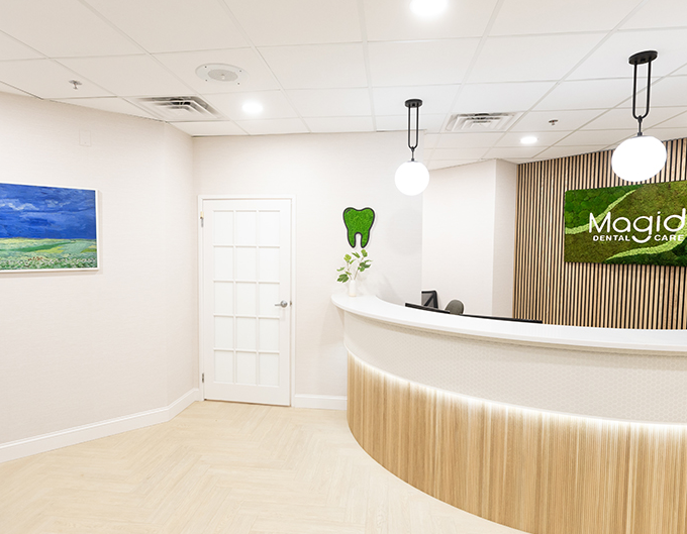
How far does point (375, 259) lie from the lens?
3.92 meters

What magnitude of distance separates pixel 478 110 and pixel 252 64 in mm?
1881

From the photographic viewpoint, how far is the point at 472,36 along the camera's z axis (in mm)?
2090

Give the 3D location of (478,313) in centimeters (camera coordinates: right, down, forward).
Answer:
(190, 65, 534)

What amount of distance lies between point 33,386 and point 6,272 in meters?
0.95

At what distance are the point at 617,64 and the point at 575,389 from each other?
6.55 ft

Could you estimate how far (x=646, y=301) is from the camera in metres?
4.30

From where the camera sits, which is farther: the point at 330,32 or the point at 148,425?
the point at 148,425

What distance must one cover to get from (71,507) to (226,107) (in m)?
3.07

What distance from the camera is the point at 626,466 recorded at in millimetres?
2074

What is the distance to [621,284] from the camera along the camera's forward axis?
4475 millimetres

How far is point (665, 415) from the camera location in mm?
1972

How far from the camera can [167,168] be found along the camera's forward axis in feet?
12.3

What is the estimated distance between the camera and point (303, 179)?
3.99 metres

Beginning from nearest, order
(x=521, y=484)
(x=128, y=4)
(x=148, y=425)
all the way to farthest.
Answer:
(x=128, y=4) → (x=521, y=484) → (x=148, y=425)

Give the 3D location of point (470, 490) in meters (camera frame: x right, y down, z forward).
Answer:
(0.81, 1.43, 2.43)

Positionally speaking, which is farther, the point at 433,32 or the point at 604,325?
the point at 604,325

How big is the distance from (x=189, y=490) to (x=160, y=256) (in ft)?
6.75

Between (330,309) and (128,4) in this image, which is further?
(330,309)

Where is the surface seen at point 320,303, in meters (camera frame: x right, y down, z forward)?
(-0.23, 0.38, 4.01)

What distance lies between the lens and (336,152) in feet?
12.9

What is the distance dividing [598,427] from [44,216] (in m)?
4.20

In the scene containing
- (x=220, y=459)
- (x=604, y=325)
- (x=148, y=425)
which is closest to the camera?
(x=220, y=459)
